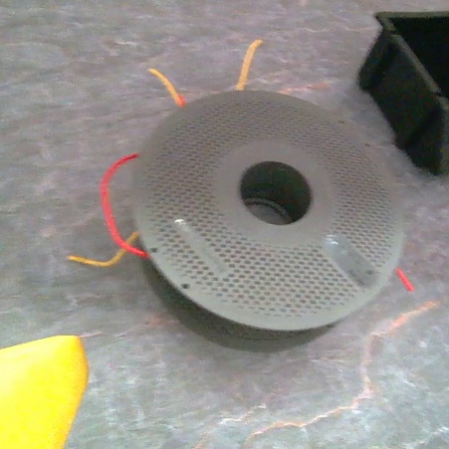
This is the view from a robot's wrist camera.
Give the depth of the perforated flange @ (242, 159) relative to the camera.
28.9 centimeters
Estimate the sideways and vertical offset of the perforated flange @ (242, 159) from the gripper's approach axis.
2.5 centimeters to the left and 2.0 centimeters down
